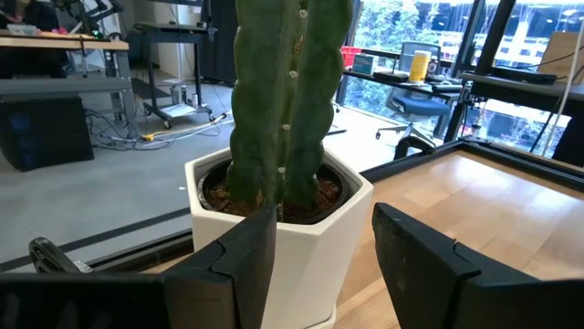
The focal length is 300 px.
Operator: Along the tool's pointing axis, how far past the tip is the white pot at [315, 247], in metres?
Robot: 0.048 metres
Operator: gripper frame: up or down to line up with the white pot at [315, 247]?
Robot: down
